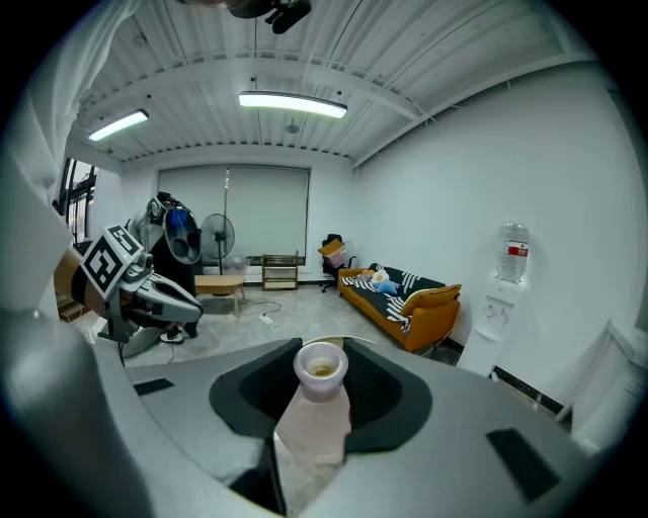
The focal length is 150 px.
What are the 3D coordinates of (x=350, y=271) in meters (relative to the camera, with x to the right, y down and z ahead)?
(0.457, 0.211, 2.640)

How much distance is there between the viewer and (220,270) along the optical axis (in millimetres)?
2494

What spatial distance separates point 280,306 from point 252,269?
1223 millimetres

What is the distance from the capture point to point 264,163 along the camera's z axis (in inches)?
108.16

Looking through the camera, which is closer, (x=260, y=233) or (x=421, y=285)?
(x=421, y=285)

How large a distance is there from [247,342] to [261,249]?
6.723 feet

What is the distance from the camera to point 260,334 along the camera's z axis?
5.011 feet

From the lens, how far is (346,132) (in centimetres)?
214.8

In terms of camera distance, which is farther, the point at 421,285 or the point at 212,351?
the point at 421,285

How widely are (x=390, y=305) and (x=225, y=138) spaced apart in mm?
3803

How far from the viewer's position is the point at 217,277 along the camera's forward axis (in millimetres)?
1962

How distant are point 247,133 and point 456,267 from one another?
3.745 m

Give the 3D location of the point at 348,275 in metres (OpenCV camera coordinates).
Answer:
(0.418, 0.279, 2.621)

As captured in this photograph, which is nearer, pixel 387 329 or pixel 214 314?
pixel 387 329

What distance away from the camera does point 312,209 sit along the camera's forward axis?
3.123 m

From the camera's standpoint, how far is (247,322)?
1719 millimetres

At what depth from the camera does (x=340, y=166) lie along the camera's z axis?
3.147 m

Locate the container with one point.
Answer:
(320, 400)
